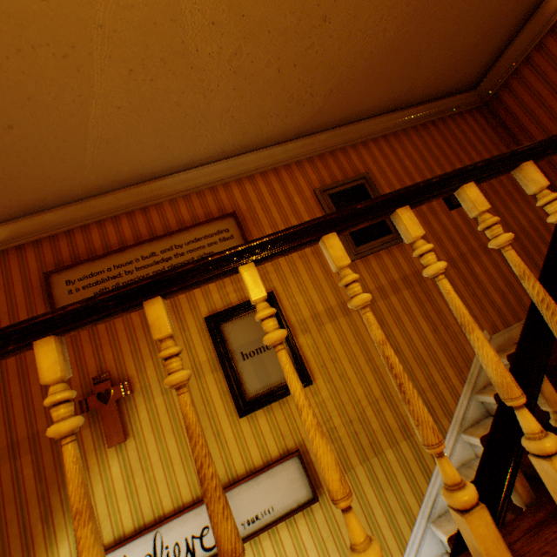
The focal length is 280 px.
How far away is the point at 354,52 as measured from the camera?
2.73 meters

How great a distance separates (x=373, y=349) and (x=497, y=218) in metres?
1.99

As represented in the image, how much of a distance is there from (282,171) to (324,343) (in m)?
2.14

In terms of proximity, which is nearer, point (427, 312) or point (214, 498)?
point (214, 498)

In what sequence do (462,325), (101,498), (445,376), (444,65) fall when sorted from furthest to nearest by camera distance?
(444,65)
(445,376)
(101,498)
(462,325)

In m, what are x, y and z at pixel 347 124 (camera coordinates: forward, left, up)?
(3.65, -0.91, 2.01)

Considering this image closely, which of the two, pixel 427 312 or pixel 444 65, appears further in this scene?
pixel 444 65

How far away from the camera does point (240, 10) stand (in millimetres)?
2031

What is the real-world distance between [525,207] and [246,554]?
487 centimetres

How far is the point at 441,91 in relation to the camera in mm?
3818

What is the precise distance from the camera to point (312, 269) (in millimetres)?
3100

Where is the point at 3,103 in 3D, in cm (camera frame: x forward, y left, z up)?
(196, 194, 124)

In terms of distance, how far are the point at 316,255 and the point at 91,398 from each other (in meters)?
2.58

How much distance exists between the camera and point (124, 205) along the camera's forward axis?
10.2 feet

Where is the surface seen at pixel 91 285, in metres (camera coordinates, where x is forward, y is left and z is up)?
(2.76, 1.85, -0.06)

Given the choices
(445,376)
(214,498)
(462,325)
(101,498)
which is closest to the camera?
(214,498)

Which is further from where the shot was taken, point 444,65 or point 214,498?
point 444,65

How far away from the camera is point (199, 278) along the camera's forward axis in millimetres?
966

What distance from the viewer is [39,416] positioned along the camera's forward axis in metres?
2.46

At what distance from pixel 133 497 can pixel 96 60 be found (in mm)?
3388

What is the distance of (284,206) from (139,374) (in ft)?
7.69

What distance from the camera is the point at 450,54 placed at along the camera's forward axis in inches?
128

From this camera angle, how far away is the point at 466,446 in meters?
2.65
